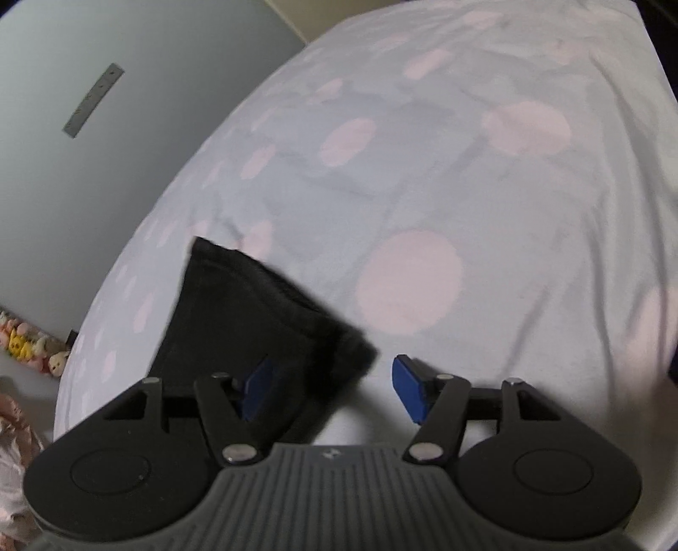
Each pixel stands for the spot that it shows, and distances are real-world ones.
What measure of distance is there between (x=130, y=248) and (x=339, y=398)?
80.1 centimetres

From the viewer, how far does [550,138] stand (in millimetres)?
160

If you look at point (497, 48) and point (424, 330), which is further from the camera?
point (497, 48)

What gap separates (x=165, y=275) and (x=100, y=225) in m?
1.325

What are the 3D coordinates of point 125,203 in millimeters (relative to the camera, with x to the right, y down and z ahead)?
(-1068, -416, 1301)

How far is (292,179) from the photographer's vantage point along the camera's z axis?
32.3 cm

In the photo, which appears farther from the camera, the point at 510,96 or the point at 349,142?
the point at 349,142

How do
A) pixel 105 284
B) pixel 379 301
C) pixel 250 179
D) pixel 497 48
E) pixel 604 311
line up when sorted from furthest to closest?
pixel 105 284, pixel 250 179, pixel 497 48, pixel 379 301, pixel 604 311

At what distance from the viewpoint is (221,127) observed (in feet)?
2.385

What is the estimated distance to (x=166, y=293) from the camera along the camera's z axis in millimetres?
392

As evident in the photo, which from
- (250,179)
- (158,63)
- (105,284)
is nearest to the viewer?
(250,179)

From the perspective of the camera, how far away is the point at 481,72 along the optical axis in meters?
0.232

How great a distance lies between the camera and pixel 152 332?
1.210 feet

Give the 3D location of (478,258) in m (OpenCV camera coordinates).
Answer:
(0.077, -0.015, 0.160)

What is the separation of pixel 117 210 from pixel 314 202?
5.020ft

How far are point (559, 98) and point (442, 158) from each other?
0.117 meters

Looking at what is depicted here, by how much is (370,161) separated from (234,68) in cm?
140.4

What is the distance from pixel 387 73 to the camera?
33.5 centimetres

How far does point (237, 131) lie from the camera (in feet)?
1.921

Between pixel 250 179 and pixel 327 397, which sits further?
pixel 250 179

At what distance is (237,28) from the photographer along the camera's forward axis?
3.477 feet

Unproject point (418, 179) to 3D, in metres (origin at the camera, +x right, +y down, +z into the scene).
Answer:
(0.059, -0.076, 0.214)

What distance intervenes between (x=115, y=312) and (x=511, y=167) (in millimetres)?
701
